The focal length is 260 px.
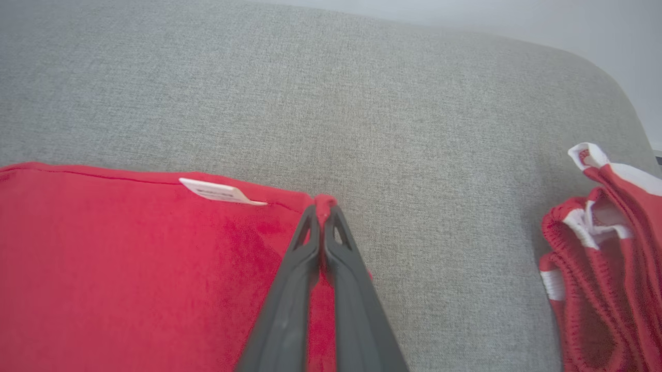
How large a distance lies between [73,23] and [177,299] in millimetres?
245

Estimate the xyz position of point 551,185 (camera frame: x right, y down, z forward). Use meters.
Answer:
(0.160, -0.014, 0.180)

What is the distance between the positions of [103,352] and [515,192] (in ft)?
0.853

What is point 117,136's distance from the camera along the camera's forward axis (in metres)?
0.156

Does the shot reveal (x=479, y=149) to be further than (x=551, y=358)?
Yes

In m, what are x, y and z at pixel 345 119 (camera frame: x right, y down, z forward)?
(0.010, -0.060, 0.178)

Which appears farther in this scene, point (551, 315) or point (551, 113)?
point (551, 113)

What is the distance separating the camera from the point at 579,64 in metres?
0.247

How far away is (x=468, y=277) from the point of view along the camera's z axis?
5.91 inches

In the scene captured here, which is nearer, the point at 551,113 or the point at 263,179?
the point at 263,179

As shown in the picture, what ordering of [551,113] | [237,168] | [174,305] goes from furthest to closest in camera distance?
[551,113]
[237,168]
[174,305]

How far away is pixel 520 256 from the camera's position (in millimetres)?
159

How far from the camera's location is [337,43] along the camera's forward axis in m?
0.209

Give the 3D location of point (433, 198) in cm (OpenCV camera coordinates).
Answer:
(6.6, -0.4, 16.4)

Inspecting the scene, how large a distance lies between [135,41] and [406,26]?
22.9cm

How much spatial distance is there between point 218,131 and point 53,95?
12.0 centimetres

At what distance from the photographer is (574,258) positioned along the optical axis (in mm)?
139

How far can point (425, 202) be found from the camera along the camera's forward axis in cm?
16.2

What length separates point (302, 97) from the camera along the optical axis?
0.596 feet

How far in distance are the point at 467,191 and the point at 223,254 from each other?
6.23 inches

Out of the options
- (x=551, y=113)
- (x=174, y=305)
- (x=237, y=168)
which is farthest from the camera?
(x=551, y=113)

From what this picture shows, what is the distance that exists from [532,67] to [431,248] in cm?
21.4

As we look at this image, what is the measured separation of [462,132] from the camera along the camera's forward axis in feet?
0.611
